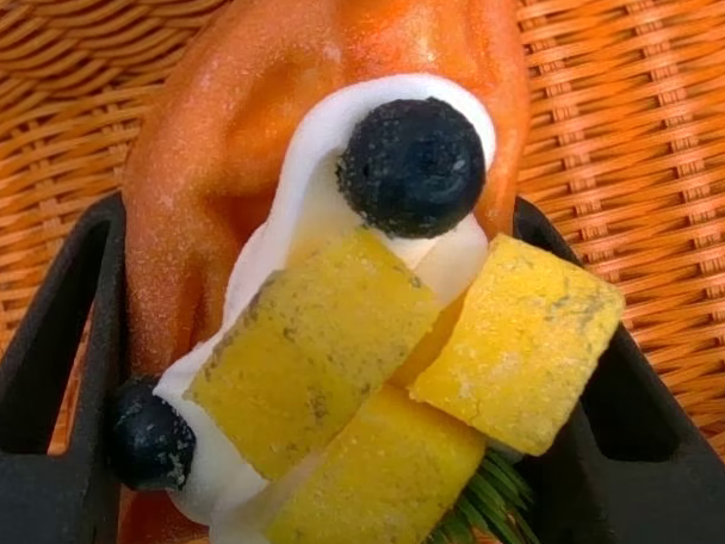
The z-distance from the camera to pixel column 377, row 265 is 8.1 centimetres.
Between pixel column 69, row 111 and pixel column 82, row 252, the lens is nearest to pixel column 82, row 252.
Between pixel column 404, row 493 and pixel column 377, row 265, the distance is 2.5 centimetres.
Between pixel column 147, row 323 and pixel column 453, row 431, the greater distance from the camera belongs to pixel column 147, row 323.
